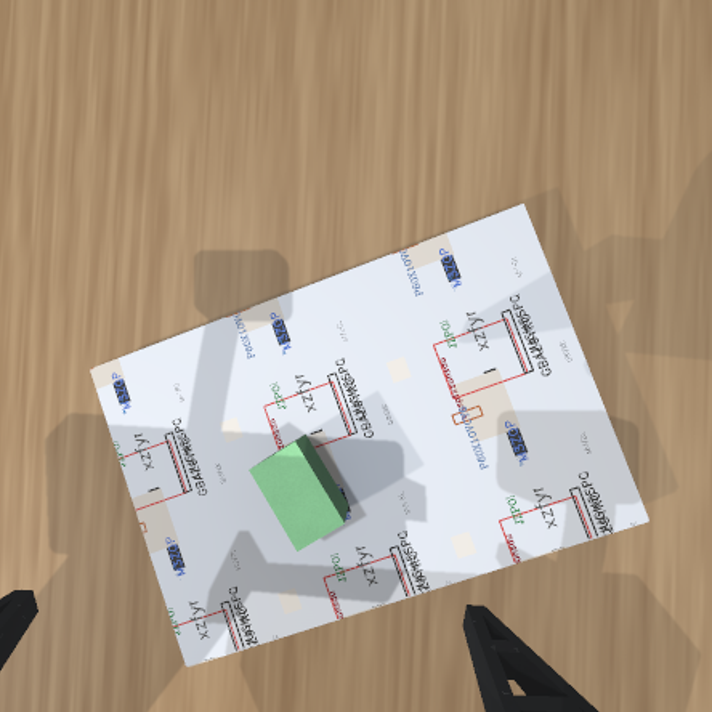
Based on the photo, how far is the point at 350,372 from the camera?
21.0 centimetres

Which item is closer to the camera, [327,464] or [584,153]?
[327,464]

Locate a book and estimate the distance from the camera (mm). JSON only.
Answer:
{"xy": [398, 420], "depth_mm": 208}

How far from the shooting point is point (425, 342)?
210 millimetres

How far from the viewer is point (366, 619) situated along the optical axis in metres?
0.219

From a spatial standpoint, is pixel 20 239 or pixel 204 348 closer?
pixel 204 348

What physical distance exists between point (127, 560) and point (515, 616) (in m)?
0.190

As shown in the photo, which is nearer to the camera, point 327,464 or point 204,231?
point 327,464

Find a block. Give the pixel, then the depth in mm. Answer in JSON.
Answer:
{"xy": [300, 493], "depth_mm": 178}

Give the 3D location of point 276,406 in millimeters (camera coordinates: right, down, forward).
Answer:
(-37, 23, 210)

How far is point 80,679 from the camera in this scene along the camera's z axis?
22.1 cm

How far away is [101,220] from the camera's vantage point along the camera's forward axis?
23.7 cm

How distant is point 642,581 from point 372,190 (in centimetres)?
22.0

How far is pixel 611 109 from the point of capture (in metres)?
0.232

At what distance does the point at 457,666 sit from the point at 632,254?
208mm

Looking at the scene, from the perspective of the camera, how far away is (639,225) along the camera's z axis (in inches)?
8.97

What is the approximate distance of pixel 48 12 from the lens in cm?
24.5

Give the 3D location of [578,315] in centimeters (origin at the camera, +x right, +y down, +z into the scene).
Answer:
(10.2, -1.8, 22.6)

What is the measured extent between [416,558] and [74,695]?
0.188 metres
